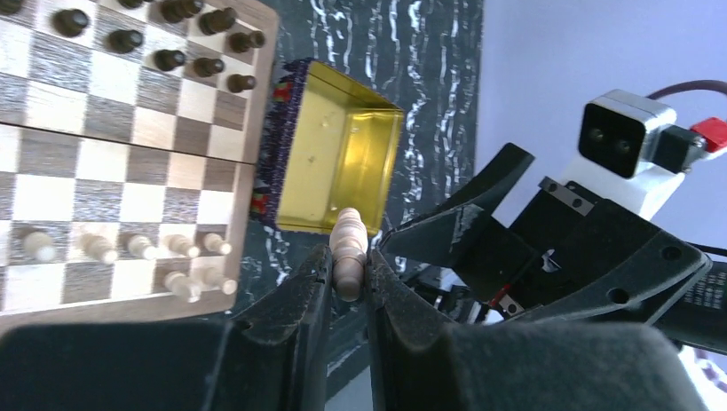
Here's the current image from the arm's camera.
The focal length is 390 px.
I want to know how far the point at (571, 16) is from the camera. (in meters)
0.657 meters
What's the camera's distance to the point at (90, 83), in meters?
0.250 meters
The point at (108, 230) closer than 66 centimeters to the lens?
yep
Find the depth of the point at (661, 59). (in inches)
23.6 inches
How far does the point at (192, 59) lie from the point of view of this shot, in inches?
11.8 inches
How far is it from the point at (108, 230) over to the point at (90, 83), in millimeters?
103 millimeters
